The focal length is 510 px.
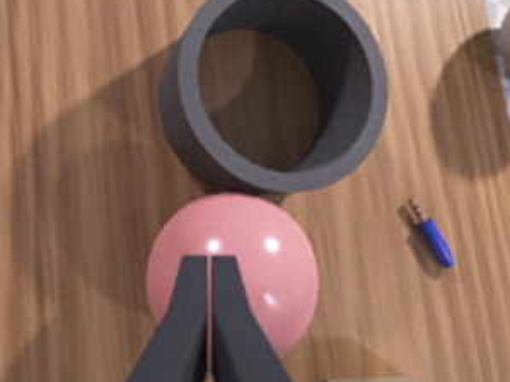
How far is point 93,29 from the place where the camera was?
221 millimetres

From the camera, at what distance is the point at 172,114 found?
0.204 metres

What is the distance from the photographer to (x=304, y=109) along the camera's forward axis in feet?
0.842

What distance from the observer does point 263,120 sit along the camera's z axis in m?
0.249

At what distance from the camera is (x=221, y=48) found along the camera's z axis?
24.2 centimetres

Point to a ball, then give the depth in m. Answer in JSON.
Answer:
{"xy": [261, 260], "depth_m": 0.176}

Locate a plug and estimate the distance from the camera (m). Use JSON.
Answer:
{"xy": [432, 236], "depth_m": 0.270}

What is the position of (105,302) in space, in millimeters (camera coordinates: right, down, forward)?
(-66, 47, 220)

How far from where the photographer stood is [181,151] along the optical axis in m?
0.219

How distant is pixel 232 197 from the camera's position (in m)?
0.195

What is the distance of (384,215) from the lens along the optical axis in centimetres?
27.0
